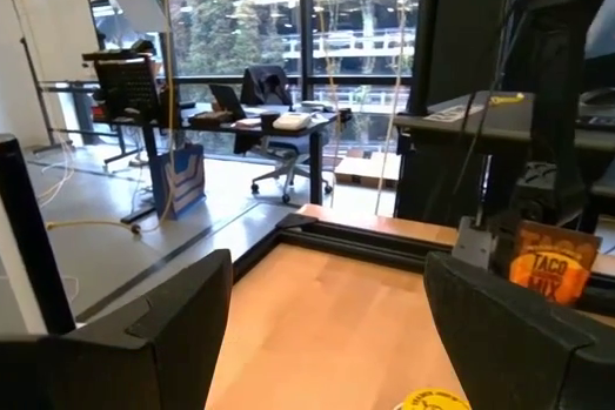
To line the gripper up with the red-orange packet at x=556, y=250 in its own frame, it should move 30.2 centimetres to the right and 14.5 centimetres down.
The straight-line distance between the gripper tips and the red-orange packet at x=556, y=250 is 44.6 centimetres.
